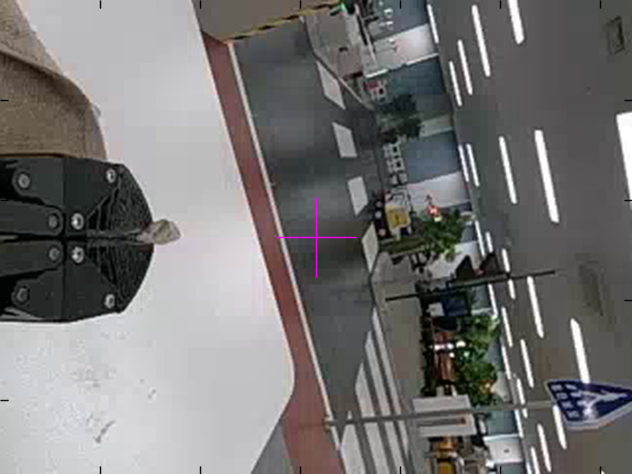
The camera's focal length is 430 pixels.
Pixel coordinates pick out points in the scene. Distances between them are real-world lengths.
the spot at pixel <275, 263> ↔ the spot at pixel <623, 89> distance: 3.07 meters
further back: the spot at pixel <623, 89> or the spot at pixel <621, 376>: the spot at pixel <621, 376>
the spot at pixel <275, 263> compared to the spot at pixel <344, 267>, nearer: the spot at pixel <275, 263>
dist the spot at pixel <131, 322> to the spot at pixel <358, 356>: 4.65 meters
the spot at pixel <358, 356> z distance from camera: 4.75 meters
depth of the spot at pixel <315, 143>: 5.06 meters
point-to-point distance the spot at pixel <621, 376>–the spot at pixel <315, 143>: 4.41 meters
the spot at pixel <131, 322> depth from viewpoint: 0.31 meters
